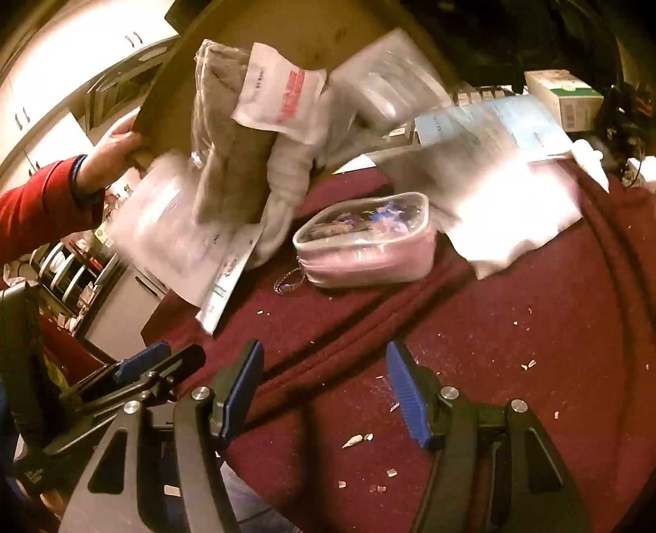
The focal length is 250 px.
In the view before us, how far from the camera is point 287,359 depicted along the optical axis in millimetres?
163

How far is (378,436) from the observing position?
0.338 ft

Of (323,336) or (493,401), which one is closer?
(493,401)

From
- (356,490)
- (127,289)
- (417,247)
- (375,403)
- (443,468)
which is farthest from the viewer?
(127,289)

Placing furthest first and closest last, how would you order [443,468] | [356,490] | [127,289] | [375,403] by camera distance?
1. [127,289]
2. [375,403]
3. [356,490]
4. [443,468]

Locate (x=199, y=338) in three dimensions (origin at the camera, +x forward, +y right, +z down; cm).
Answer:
(23.0, -12.9, 6.3)

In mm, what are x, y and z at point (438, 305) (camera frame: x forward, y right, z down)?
(139, 68, 17)

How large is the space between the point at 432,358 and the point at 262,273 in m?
0.18

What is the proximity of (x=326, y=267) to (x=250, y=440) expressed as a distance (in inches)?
4.83

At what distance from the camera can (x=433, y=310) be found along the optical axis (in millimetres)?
138

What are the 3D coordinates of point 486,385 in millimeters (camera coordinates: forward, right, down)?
(95, 77, 52)

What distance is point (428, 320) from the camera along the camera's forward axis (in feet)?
0.45

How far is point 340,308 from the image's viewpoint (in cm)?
17.1

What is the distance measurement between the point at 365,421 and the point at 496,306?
0.10 m

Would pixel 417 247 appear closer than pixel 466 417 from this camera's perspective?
No

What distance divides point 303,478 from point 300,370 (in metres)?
0.07

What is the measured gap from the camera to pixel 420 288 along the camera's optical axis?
0.15 m

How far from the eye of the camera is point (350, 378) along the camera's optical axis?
0.13m

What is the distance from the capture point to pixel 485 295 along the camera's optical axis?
0.418ft

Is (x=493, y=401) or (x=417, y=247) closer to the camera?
(x=493, y=401)

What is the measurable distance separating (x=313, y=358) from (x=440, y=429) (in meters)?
0.10

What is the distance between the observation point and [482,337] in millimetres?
113

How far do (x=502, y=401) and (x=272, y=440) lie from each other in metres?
0.13
